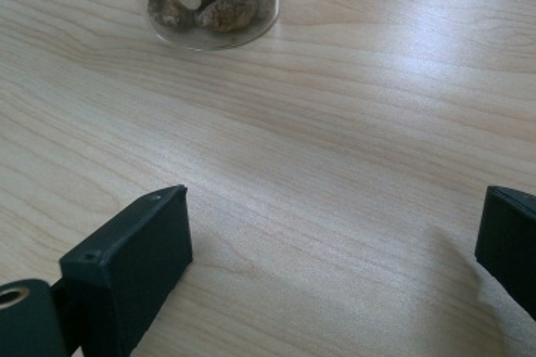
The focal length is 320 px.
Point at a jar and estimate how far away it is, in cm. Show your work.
Location: (195, 24)
Edges: (151, 25), (271, 25)
Size in pixels = 271 - 151 = 120 px
Actual size: about 5.3 cm
Distance from the camera = focal length * actual size / size in pixels = 320 * 5.3 / 120 = 14.1 cm
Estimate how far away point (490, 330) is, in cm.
9.1
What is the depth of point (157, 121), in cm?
12.2
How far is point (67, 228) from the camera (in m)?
0.100
